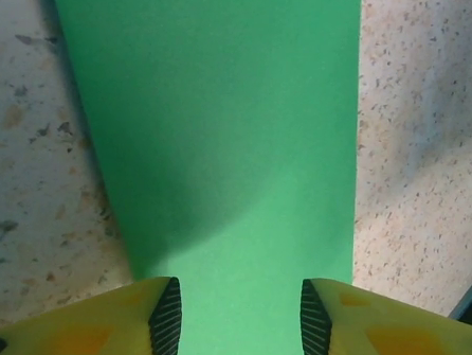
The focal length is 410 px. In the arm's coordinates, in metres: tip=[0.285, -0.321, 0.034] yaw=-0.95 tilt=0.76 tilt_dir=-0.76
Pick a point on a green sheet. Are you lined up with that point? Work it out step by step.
Green sheet: at (207, 3)
Spot straight below the gripper: (182, 254)
Error right in the picture: about 0.010 m
Error up in the picture: about 0.062 m
Picture right, in the arm's axes = (cos(yaw), sin(yaw)) = (cos(-0.95), sin(-0.95)) = (0.582, -0.813)
Picture up, in the arm's axes = (-sin(yaw), cos(yaw)) = (0.813, 0.582)
Move = error right * picture right + error up * picture up = 0.010 * (0.582, -0.813) + 0.062 * (0.813, 0.582) = (0.056, 0.028) m
Goal = tip + move = (0.285, -0.321) + (0.056, 0.028) = (0.341, -0.293) m
Length of the move = sqrt(0.056^2 + 0.028^2) = 0.063 m
Lined up (within 0.02 m)? 0.063 >= 0.02, so no
